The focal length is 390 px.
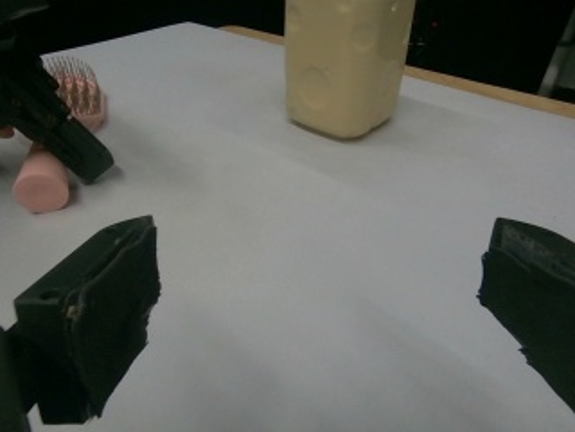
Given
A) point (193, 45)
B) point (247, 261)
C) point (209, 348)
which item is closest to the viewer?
point (209, 348)

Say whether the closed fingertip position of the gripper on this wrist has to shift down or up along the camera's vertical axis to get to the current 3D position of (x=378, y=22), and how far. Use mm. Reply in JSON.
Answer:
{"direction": "up", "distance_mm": 140}

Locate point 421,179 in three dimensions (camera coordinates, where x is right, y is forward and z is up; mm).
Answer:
(97, 285, 27)

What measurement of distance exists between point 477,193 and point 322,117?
5.15 inches

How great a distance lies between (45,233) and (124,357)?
0.655ft

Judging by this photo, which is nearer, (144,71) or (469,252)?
(469,252)

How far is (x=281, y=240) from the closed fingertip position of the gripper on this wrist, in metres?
0.12

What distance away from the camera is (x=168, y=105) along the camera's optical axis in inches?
15.37

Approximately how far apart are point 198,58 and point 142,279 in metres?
0.48

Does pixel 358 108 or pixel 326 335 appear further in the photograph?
pixel 358 108

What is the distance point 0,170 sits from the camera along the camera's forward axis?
0.969ft

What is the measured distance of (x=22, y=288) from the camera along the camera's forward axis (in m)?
0.20

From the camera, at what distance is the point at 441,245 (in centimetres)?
22.9

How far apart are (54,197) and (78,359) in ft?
0.73

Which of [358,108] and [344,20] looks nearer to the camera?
[344,20]

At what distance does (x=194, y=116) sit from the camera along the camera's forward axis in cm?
37.0

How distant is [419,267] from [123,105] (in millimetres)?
327

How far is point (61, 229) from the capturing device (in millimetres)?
240

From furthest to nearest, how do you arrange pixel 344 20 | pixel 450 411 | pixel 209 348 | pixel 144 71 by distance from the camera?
pixel 144 71 → pixel 344 20 → pixel 209 348 → pixel 450 411

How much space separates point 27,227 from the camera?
241 millimetres

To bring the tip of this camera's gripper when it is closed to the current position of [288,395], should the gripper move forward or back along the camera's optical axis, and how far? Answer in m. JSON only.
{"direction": "forward", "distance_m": 0.047}

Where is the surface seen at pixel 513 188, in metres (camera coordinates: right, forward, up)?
(0.158, 0.277, 0.020)

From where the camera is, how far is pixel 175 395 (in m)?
0.16

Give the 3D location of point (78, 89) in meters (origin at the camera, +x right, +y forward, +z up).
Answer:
(-0.191, 0.351, 0.116)

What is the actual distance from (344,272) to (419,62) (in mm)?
1909

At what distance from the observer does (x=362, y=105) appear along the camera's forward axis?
306 millimetres

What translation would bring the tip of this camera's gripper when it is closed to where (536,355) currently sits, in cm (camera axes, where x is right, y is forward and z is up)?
(4.0, -3.8, -2.0)
